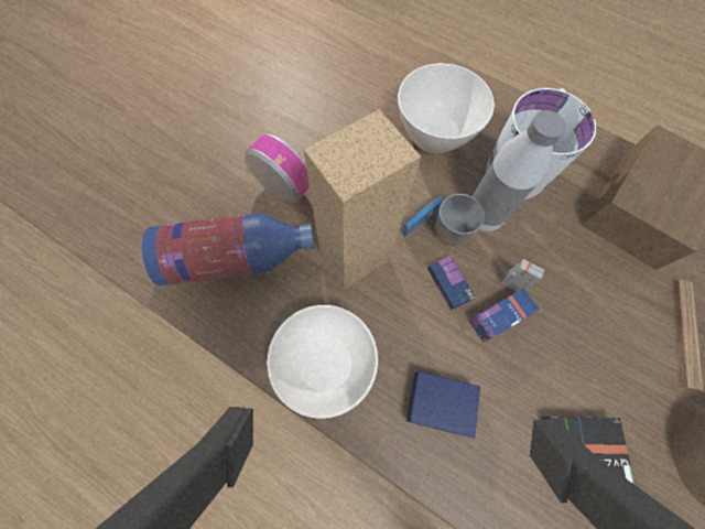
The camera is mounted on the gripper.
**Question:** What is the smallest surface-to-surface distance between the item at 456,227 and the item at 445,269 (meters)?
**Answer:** 0.015

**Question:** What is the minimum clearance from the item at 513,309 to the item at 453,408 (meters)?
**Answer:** 0.053

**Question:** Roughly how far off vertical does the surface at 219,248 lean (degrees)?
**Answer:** 64

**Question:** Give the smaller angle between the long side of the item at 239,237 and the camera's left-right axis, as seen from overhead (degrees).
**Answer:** 9

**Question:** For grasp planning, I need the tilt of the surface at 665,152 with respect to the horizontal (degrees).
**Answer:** 0

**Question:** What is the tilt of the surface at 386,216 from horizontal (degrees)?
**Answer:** 90

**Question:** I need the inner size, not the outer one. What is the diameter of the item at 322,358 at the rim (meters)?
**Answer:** 0.107

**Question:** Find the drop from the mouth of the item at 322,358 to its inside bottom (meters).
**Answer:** 0.041

